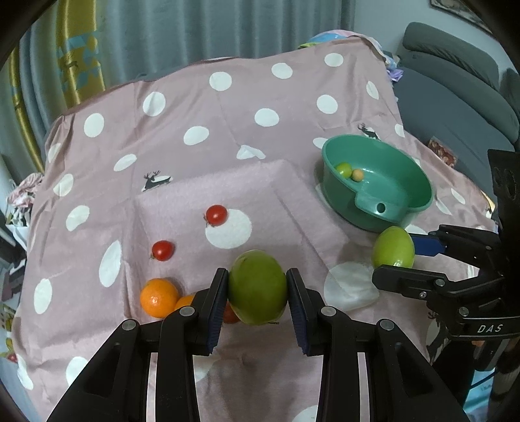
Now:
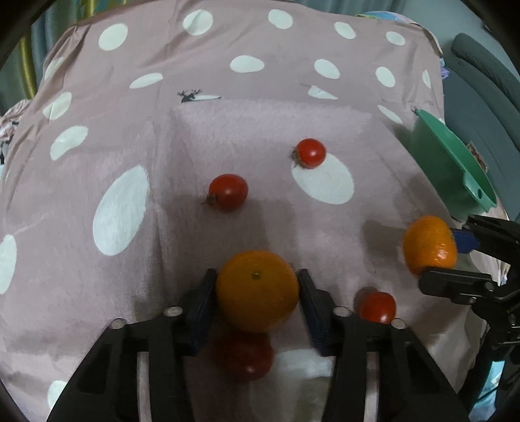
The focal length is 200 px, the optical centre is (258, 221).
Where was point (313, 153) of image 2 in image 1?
[215, 216]
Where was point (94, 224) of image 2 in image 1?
[99, 271]
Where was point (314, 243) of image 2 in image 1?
[210, 275]
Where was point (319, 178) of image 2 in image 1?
[224, 231]
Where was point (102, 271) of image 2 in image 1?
[104, 294]
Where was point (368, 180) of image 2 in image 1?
[266, 223]
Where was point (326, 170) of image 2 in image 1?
[231, 223]
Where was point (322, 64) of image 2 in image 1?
[262, 114]
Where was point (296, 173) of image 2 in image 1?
[208, 230]
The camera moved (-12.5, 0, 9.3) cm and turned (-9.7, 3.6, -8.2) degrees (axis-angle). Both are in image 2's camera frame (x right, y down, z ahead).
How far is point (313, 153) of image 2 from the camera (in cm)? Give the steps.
Match in image 1: (215, 216)
Lens distortion: small
With the camera's turn undone = (215, 216) rotated by (9.7, -3.6, 8.2) degrees = (204, 174)
Disparity in x = 204 - 313 = -109 px
Pixels from centre = 204 - 258 = -54 px
Depth = (focal length * move right - pixels from centre * move ahead) / disparity = (200 * (-12.5) - (-54) * 9.3) / (-109) = (-2500 - (-502.2)) / (-109) = -1997.8 / (-109) = 18.3 cm
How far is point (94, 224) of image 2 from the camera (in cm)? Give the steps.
Match in image 1: (99, 271)
Lens distortion: too large to triangulate
Depth by eye: about 12.2 cm
